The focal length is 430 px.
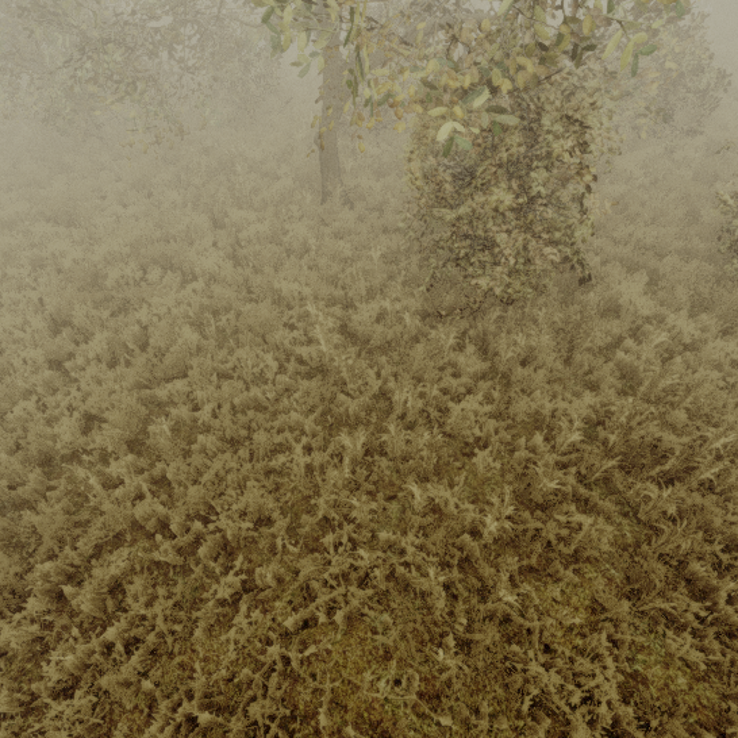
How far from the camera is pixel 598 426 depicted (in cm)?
582

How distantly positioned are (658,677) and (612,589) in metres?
0.81

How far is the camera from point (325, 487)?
500 centimetres

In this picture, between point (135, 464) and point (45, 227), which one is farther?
point (45, 227)

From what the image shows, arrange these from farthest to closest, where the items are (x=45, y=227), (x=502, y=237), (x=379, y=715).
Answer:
1. (x=45, y=227)
2. (x=502, y=237)
3. (x=379, y=715)

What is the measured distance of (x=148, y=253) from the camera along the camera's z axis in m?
8.35

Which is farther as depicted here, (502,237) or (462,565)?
(502,237)

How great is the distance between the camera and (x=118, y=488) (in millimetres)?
5450

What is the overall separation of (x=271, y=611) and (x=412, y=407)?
3.00 m

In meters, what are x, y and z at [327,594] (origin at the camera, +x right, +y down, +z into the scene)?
(-0.46, 2.40, 4.67)

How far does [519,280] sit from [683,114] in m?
9.67

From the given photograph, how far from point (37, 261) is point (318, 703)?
960cm

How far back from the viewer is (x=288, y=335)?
272 inches

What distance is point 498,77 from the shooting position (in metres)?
3.90

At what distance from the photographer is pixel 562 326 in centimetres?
691

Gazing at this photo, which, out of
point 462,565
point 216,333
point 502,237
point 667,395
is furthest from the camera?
point 216,333

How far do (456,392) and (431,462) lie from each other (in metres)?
1.39

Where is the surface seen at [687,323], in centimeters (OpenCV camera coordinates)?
(494, -72, 706)

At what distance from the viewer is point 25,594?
15.5 ft

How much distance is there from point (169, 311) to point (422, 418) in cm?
488

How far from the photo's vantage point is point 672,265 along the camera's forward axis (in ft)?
25.2

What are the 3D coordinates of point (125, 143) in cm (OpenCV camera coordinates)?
(-494, -455, 834)

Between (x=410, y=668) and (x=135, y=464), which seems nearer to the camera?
(x=410, y=668)
